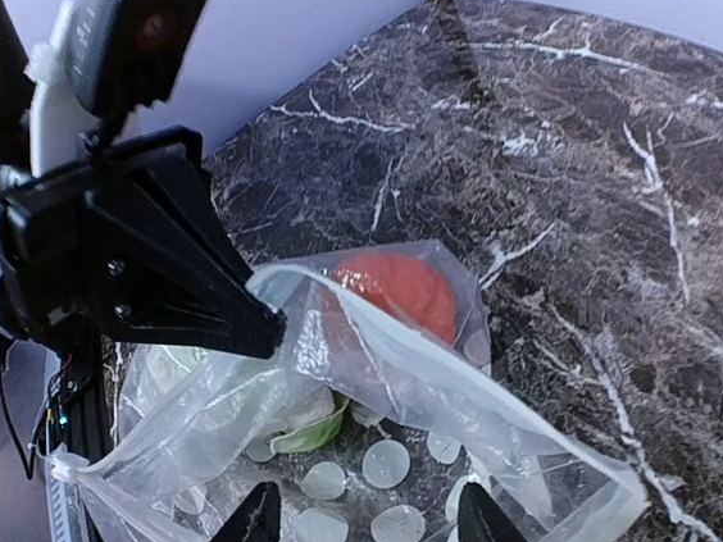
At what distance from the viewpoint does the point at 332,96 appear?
21.20 inches

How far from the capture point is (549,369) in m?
0.23

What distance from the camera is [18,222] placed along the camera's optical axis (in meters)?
0.11

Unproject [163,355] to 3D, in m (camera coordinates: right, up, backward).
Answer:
(-0.102, -0.043, -0.208)

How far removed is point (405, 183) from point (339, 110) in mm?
191

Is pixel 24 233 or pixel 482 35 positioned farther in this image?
pixel 482 35

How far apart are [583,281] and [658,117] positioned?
175 millimetres

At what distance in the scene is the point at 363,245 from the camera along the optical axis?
1.156 ft

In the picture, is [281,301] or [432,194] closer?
[281,301]

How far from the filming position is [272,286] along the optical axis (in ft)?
0.45

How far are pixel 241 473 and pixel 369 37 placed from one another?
614 mm

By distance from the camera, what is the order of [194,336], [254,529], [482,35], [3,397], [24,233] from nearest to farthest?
[254,529]
[24,233]
[194,336]
[482,35]
[3,397]

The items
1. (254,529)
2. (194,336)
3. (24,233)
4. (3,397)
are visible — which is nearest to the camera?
(254,529)

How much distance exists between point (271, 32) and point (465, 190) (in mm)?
461

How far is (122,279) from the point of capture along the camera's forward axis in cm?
14.2

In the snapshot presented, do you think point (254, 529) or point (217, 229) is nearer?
point (254, 529)

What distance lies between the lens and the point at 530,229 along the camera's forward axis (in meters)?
0.29

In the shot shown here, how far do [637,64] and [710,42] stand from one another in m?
0.12

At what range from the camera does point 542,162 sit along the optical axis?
1.045 ft

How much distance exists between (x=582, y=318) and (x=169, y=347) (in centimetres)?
23.0

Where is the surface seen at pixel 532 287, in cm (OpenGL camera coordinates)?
(10.8, -1.0, -26.3)

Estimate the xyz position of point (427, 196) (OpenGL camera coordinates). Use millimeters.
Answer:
(54, 61, -352)

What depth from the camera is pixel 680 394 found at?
0.602ft
